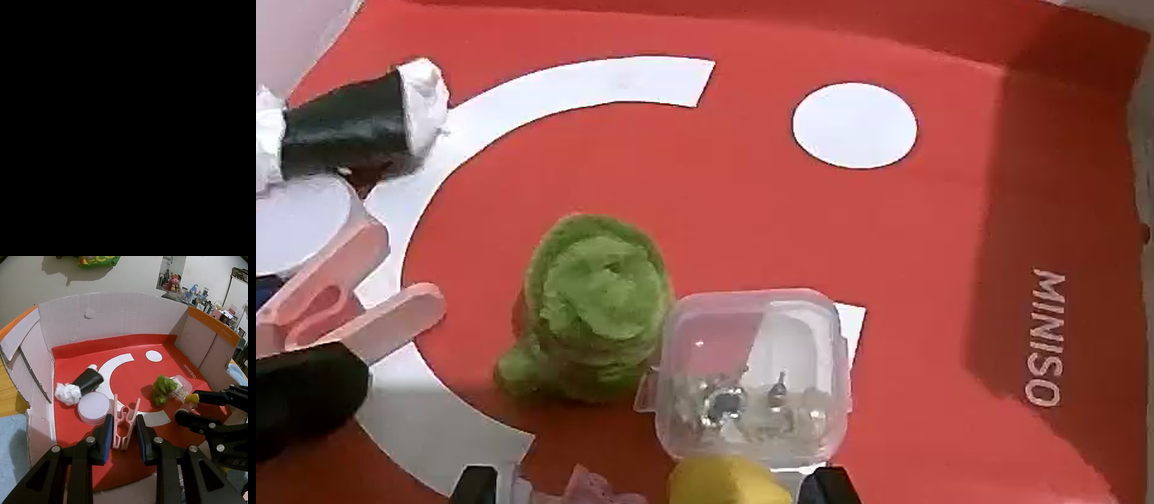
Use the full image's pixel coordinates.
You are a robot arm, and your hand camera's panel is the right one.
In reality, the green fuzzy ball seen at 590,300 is 3 centimetres wide.
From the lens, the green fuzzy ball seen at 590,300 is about 13 centimetres away.
